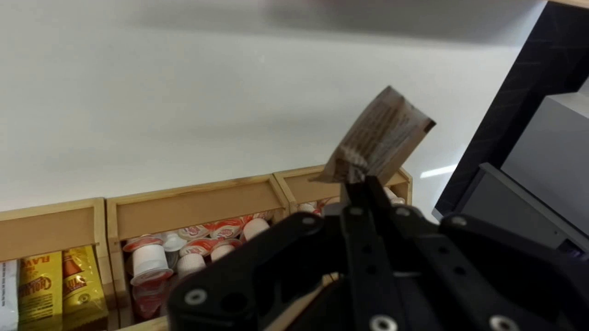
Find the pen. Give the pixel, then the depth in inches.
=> not in the image
Find a brown sachet. Give the pixel, then the depth in inches.
=> (x=379, y=135), 6.0 inches
